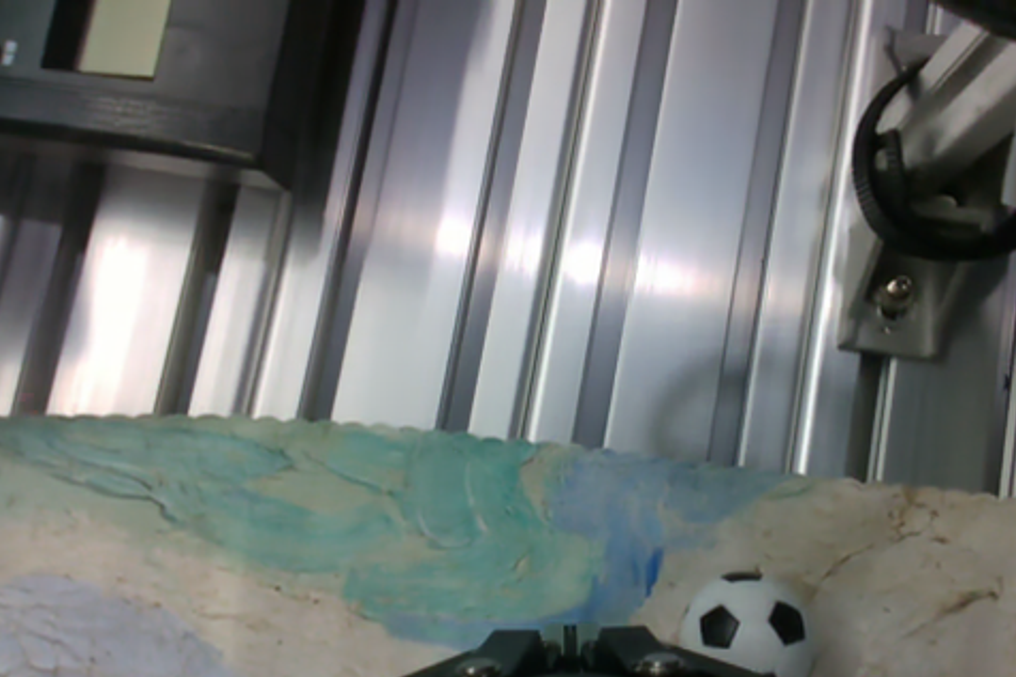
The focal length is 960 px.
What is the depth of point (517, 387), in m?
0.279
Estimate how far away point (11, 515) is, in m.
0.267
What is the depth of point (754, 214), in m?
0.288
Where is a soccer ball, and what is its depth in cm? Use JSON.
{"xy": [745, 626], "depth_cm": 24.0}
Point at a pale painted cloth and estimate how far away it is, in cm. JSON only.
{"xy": [176, 577], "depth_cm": 26.7}
